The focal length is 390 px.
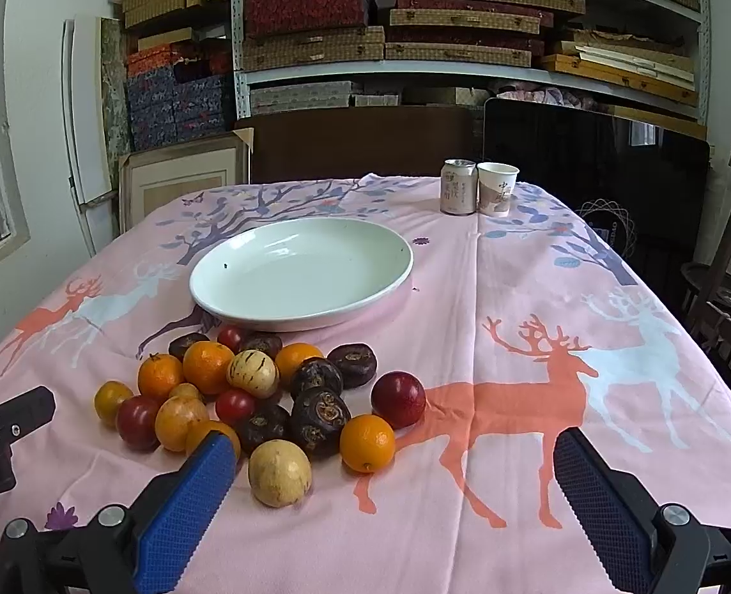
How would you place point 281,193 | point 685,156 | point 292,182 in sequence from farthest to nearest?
point 685,156 → point 292,182 → point 281,193

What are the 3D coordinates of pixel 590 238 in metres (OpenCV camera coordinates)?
(0.343, -0.095, 0.530)

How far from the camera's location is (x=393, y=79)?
4.538ft

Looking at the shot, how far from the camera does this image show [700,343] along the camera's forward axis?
2.410ft

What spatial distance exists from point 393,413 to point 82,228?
1.67 m

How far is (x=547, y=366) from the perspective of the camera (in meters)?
0.31

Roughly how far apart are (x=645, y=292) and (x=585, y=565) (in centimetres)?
35.8

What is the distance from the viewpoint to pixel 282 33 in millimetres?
1189

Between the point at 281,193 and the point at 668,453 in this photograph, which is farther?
the point at 281,193

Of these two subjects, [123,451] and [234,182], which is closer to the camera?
[123,451]

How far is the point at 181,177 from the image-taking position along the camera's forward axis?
1.43 m

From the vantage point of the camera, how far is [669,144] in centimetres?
109.0

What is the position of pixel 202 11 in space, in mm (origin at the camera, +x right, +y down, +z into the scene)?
(-753, -1284, 1309)

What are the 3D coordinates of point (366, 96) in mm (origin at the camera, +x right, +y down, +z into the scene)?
(-8, -765, 1365)

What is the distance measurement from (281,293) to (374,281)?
0.349ft

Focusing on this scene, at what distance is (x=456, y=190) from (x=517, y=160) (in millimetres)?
771

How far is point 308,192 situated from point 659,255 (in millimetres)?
1382

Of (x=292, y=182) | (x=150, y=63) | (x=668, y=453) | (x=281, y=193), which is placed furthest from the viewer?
(x=150, y=63)

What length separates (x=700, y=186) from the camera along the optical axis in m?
1.11

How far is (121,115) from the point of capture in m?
1.43

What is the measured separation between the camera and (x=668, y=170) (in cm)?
113.3

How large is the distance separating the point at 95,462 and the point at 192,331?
19.3 cm

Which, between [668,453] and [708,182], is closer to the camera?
[668,453]
